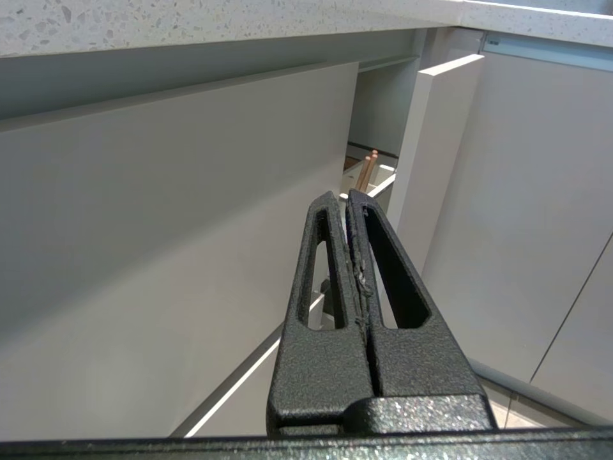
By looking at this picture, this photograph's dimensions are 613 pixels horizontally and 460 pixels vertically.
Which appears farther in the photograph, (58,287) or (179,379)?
(179,379)

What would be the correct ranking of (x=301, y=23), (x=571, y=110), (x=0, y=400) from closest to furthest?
(x=0, y=400) → (x=301, y=23) → (x=571, y=110)

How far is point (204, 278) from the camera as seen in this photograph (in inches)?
14.51

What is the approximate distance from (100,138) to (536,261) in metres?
0.832

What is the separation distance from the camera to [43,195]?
221 mm

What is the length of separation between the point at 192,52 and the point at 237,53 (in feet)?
0.162

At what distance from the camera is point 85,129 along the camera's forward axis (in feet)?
0.754

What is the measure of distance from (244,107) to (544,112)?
61.0 cm

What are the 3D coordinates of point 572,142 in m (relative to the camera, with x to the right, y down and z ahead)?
(0.460, -0.151, 0.717)

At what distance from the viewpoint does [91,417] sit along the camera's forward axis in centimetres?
30.7

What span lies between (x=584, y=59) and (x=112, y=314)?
0.768 m

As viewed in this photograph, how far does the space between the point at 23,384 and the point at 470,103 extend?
742mm

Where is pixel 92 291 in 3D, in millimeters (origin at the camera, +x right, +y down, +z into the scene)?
(-141, 40, 269)

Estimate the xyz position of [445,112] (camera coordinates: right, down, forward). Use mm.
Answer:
(190, -162, 573)

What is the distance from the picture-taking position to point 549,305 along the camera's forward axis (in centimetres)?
84.8

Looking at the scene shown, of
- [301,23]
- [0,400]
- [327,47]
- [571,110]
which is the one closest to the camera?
[0,400]

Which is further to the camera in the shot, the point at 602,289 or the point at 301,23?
the point at 602,289

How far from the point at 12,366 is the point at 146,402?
0.144 meters

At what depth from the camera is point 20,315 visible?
9.11 inches

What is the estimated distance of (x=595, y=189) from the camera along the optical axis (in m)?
0.727

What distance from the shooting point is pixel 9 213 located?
0.209 meters

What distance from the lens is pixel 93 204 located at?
0.249m

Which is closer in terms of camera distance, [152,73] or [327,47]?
[152,73]
